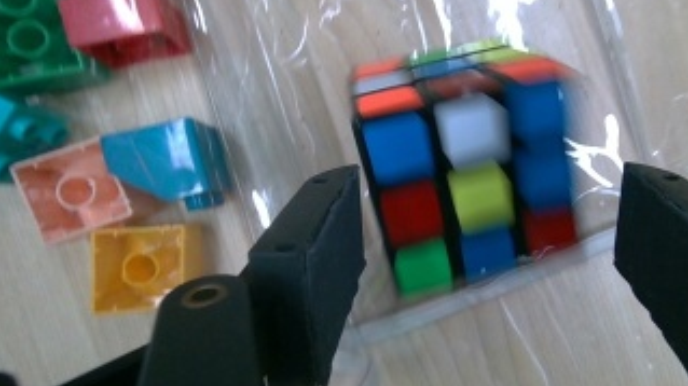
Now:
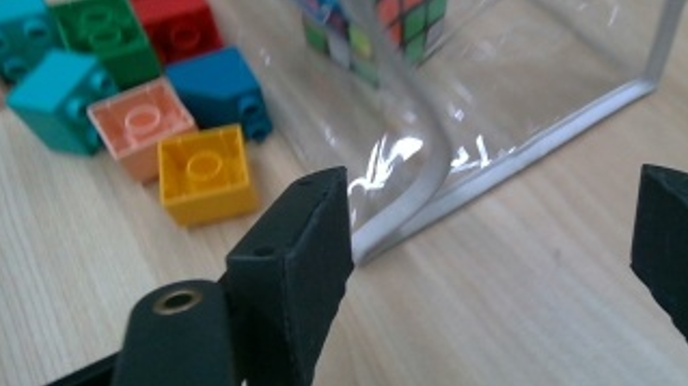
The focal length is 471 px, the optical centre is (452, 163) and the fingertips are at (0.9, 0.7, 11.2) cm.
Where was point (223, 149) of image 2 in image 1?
[162, 251]
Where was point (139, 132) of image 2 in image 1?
[70, 207]
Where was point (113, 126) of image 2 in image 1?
[40, 192]
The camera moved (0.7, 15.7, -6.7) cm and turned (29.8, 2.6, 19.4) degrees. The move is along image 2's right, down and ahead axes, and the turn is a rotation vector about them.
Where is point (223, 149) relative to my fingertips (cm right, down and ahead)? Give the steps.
Same point in image 1: (162, 251)
Lens distortion: small
Without the rotation = (162, 251) rotated by (-29.8, -2.6, -19.4) degrees = (131, 725)
Shift in y = 725 - 149 = 576 px
Pixels from centre = 725 - 163 = 562 px
Depth = (focal length * move down - pixels from centre * move ahead) / shift = (471 * 15.7 - 562 * (-6.7)) / 576 = (7394.7 - (-3765.4)) / 576 = 11160.1 / 576 = 19.4 cm
Right of the camera = (x - centre x) * depth / focal length = (223 - 452) * 19.4 / 471 = -9.4 cm
Down from the camera = (y - centre y) * depth / focal length = (149 - 163) * 19.4 / 471 = -0.6 cm
Offset = (right, down, depth) - fingertips = (-9.4, -0.6, 19.4) - (0.9, 0.7, 11.2) = (-10.3, -1.3, 8.2) cm
Would the fingertips close on that exact spot? no
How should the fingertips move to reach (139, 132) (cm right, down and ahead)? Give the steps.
Same point in image 1: (70, 207)
Lens distortion: small
Without the rotation = (70, 207) rotated by (-29.8, -2.6, -19.4) degrees = (-1, 699)
Shift in y = 699 - 132 = 567 px
Pixels from centre = 699 - 163 = 536 px
Depth = (focal length * move down - pixels from centre * move ahead) / shift = (471 * 15.7 - 536 * (-6.7)) / 567 = (7394.7 - (-3591.2)) / 567 = 10985.9 / 567 = 19.4 cm
Right of the camera = (x - centre x) * depth / focal length = (139 - 452) * 19.4 / 471 = -12.9 cm
Down from the camera = (y - centre y) * depth / focal length = (132 - 163) * 19.4 / 471 = -1.3 cm
Offset = (right, down, depth) - fingertips = (-12.9, -1.3, 19.4) - (0.9, 0.7, 11.2) = (-13.8, -2.0, 8.2) cm
Would the fingertips close on that exact spot? no
